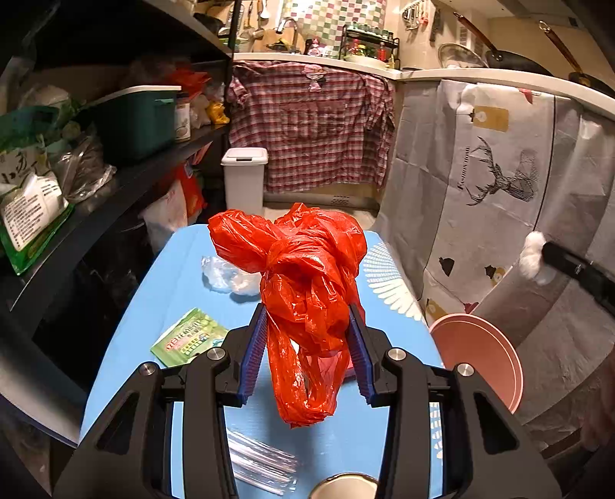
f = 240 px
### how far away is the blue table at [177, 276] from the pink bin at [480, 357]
About 25.1 inches.

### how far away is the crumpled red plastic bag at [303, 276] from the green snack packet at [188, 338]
About 9.1 inches.

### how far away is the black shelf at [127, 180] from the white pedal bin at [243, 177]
About 25.9 inches.

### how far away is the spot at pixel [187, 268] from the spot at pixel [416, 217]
About 31.6 inches.

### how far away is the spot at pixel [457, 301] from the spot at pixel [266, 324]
About 26.8 inches.

